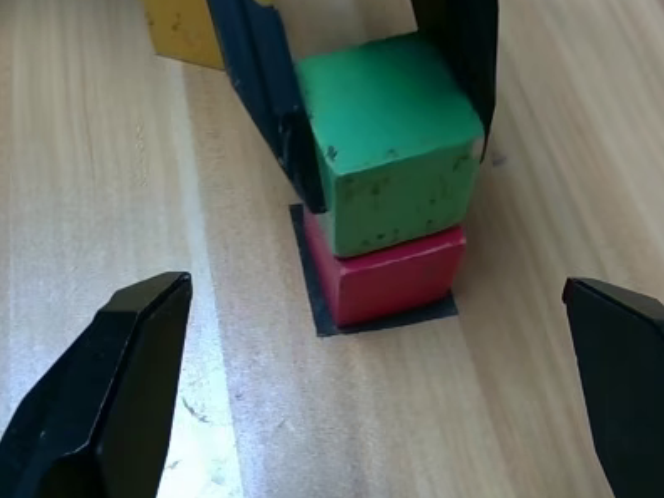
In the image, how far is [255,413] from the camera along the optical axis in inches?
8.28

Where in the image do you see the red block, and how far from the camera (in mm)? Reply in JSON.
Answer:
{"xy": [383, 274], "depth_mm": 203}

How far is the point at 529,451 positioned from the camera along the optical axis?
206 mm

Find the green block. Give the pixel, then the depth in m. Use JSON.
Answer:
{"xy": [393, 141], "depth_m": 0.169}

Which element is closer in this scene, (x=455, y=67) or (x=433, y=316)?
(x=455, y=67)

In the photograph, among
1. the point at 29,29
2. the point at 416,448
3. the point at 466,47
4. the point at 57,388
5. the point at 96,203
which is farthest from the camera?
the point at 29,29

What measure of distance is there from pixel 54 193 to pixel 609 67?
23.9 centimetres

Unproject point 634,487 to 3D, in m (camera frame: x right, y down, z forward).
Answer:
(0.047, 0.037, 0.101)

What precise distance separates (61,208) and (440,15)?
0.503ft

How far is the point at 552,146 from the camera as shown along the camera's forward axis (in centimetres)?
27.2

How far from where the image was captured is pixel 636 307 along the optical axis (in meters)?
0.107

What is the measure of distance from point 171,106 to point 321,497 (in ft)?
0.544

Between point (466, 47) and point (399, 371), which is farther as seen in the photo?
point (399, 371)

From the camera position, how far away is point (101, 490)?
0.080m

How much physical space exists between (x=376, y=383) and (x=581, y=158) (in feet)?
0.422

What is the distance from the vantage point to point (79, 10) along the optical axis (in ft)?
0.981

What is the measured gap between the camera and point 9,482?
0.238ft

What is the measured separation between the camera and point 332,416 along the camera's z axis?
0.211m

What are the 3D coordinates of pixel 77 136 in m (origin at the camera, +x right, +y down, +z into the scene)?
(-0.101, -0.045, 0.264)
